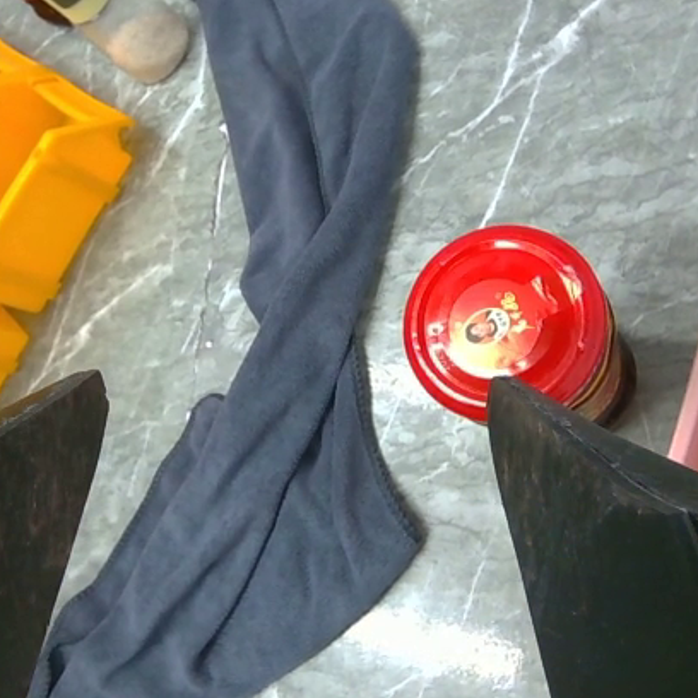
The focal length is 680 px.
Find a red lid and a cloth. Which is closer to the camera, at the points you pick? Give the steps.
Red lid: at (510, 301), depth ≈ 21.6 cm
Cloth: at (271, 532), depth ≈ 38.0 cm
Comparison: 21.6 < 38.0
Answer: red lid
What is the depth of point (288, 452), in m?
0.377
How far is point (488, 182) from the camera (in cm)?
37.6
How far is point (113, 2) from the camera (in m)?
0.468
